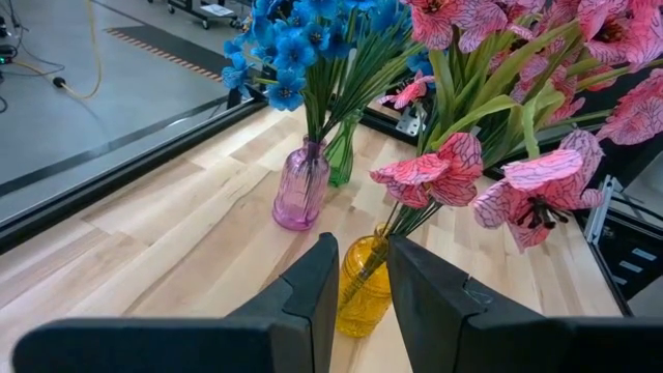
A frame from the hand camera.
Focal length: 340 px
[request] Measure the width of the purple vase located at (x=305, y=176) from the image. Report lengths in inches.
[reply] around 2.3 inches
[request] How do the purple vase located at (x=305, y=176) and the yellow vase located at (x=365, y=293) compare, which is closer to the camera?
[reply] the yellow vase
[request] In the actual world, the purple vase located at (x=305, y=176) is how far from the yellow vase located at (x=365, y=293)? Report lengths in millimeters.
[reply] around 165 millimeters
